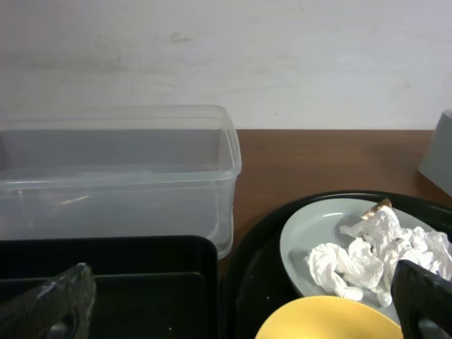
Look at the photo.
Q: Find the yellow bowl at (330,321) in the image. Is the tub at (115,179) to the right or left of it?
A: Left.
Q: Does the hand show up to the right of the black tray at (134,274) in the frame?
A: Yes.
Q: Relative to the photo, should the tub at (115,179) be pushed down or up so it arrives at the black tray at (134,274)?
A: Down.
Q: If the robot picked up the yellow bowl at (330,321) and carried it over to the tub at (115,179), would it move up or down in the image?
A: Up.
